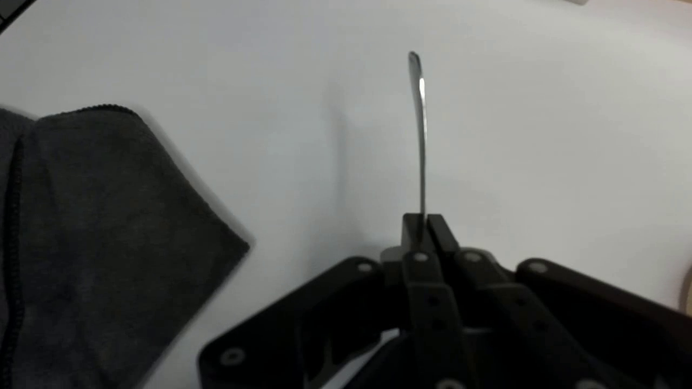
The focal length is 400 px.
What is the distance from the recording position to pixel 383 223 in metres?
0.23

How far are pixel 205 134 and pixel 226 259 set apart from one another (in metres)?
0.08

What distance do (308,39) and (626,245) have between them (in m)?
0.23

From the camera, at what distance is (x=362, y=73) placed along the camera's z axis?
0.819ft

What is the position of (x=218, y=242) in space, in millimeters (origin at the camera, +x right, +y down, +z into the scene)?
(-67, 24, 205)

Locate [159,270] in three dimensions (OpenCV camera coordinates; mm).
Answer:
(-92, 36, 192)

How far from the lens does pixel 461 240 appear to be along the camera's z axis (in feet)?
0.75

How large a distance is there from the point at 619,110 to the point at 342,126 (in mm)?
168

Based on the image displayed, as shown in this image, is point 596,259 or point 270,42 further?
point 270,42

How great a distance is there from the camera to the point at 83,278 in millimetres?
184

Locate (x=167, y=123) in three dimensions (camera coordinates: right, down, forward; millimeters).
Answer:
(-112, -44, 245)

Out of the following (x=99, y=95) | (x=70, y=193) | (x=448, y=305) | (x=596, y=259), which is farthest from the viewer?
(x=99, y=95)

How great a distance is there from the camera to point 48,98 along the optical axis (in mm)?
250

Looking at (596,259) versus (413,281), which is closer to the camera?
(413,281)

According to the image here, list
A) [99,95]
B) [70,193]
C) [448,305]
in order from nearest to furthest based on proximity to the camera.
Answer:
1. [448,305]
2. [70,193]
3. [99,95]

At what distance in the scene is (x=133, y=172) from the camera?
0.20 meters

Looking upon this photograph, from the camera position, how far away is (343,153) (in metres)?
0.24

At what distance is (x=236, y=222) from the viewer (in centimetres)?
23.2

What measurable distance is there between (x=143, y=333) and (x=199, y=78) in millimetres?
153

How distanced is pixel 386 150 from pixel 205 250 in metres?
0.12

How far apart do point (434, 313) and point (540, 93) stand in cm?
20.2

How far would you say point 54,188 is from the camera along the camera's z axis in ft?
0.62

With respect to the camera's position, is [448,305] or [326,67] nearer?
[448,305]
